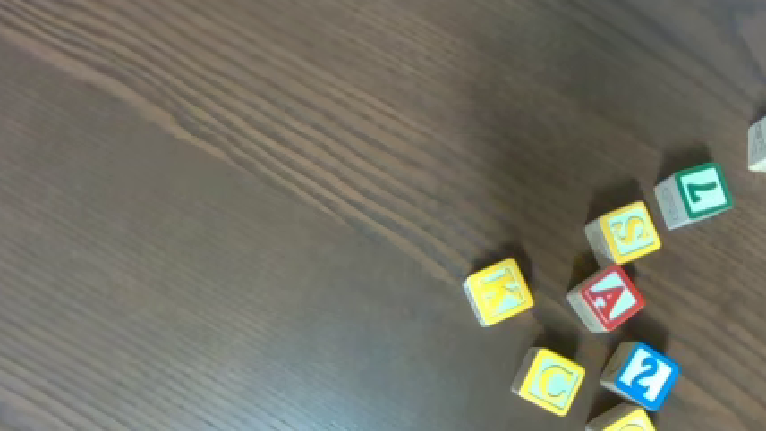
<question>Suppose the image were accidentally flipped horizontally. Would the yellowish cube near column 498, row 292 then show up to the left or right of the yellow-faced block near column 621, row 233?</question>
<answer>right</answer>
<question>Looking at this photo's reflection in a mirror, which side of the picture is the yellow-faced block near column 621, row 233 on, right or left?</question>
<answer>left</answer>
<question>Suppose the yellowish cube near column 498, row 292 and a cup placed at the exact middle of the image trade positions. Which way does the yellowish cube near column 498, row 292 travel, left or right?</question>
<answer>left</answer>
